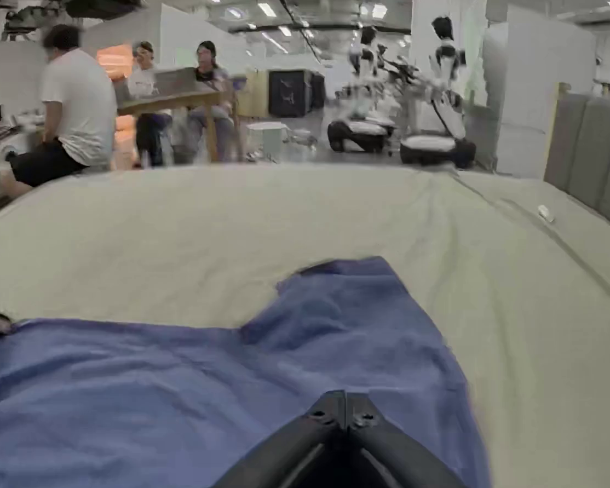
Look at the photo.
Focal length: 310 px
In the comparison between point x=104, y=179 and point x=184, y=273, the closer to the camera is point x=184, y=273.
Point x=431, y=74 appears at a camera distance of 2.288 meters.
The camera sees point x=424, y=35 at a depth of 4.470 meters.
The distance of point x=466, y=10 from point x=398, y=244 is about 6.030 meters.
